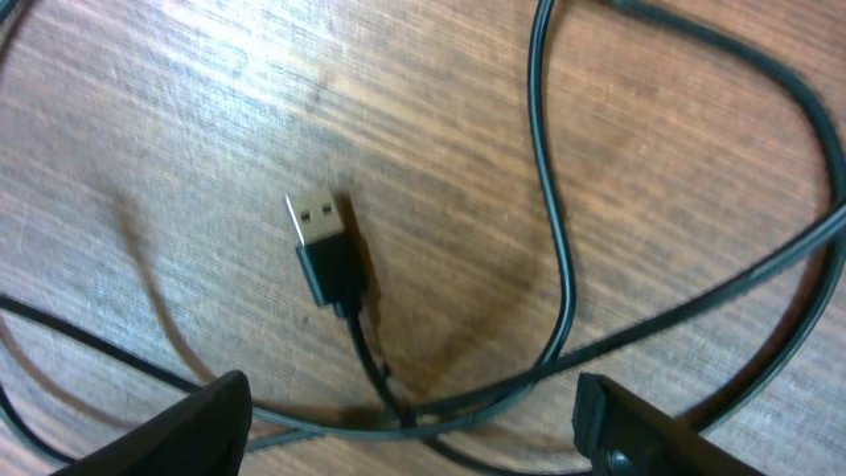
Input: Give an estimate of the overall length of the USB plug at [331, 259]. In inches, please.
Output: 1.4
Input: In the real world, how wide is the USB plug at [331, 259]? In inches, please.
Output: 0.5
Input: Depth estimate for the USB plug at [331, 259], please. In inches, please.
Output: 4.4
